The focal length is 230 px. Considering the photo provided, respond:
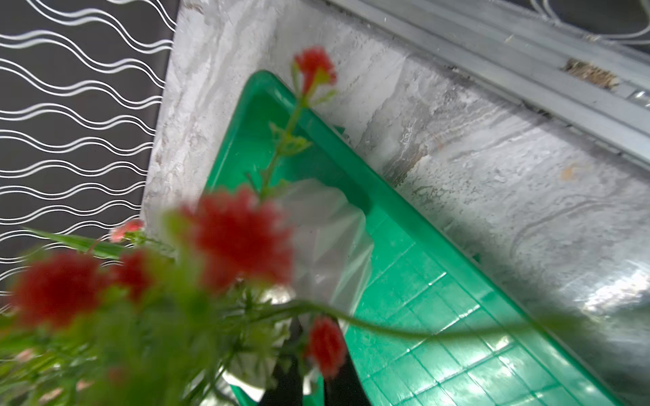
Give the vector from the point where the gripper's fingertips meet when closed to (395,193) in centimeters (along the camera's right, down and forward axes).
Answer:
(4.0, -5.4, 2.2)

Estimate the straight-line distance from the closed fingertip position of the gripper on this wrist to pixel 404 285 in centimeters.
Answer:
11.2

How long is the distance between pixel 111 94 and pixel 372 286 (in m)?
0.421

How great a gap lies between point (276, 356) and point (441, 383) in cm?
17.0

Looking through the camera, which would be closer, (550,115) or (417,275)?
(550,115)

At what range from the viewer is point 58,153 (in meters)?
0.327

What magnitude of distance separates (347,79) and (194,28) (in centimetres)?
22.3

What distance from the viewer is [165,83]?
327 millimetres

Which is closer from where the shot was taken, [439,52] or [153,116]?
[439,52]

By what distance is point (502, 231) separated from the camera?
14.5 centimetres

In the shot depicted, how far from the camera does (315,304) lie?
8.7 cm

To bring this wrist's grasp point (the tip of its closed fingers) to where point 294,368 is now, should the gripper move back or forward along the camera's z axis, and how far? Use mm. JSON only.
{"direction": "back", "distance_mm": 29}

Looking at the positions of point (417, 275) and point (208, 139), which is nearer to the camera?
point (417, 275)

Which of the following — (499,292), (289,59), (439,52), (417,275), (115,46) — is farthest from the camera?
(115,46)

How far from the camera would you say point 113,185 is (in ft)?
1.334

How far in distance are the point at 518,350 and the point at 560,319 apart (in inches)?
1.20

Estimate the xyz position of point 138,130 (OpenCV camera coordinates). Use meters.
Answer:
(-0.294, -0.106, 0.377)

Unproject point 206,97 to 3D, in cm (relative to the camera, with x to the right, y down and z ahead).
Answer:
(-13.6, -11.8, 28.3)

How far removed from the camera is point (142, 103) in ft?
1.170

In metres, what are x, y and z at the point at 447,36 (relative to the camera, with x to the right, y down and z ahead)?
(0.086, -0.100, 0.149)

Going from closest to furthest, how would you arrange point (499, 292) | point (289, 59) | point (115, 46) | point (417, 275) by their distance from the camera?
point (499, 292) < point (417, 275) < point (289, 59) < point (115, 46)

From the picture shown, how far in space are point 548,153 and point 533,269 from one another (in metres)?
0.066

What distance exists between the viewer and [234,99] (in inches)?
10.22

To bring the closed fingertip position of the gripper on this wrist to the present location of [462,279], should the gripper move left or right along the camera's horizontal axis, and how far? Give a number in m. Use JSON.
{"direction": "right", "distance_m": 0.067}

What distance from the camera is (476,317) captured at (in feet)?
0.516

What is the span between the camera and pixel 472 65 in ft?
0.470

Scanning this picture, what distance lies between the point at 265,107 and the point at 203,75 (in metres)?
0.170
